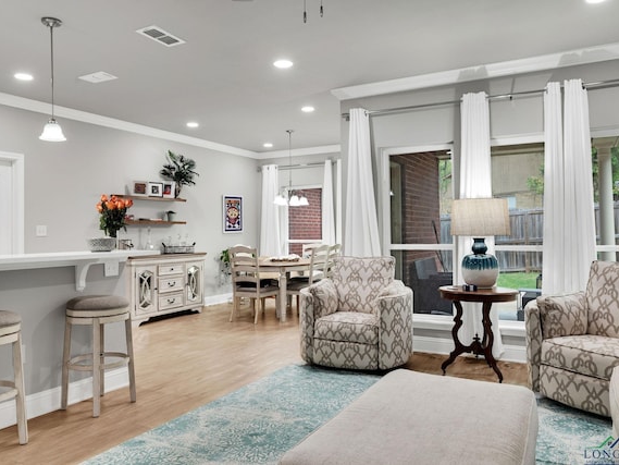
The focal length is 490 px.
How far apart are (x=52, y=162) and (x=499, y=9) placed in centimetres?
478

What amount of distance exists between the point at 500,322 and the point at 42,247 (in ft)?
15.8

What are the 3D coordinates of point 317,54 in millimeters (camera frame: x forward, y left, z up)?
(4016, -63, 1458)

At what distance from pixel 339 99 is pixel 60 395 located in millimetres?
3737

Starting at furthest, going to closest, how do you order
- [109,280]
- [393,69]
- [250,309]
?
[250,309] → [393,69] → [109,280]

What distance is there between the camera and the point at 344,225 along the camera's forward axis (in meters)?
5.04

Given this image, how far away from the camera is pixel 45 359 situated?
316 centimetres

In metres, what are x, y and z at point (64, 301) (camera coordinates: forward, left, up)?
(3.29, 1.65, -0.46)

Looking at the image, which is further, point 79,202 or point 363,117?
point 79,202

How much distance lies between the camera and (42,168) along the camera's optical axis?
5398 mm

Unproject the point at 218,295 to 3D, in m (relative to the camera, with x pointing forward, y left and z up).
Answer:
(7.90, 1.48, -1.02)

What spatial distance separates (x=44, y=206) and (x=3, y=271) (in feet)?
8.99

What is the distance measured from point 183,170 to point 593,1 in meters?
5.49

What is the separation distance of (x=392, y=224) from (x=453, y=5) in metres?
2.34

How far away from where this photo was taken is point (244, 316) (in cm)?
661

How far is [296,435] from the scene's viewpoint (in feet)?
8.84

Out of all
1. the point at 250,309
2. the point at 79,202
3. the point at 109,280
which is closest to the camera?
the point at 109,280

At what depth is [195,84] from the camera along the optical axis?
4.79 m

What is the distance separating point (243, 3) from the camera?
10.2ft

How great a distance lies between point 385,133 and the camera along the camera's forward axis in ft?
16.2

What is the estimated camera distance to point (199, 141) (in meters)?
7.54

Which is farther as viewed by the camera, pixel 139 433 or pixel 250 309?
pixel 250 309
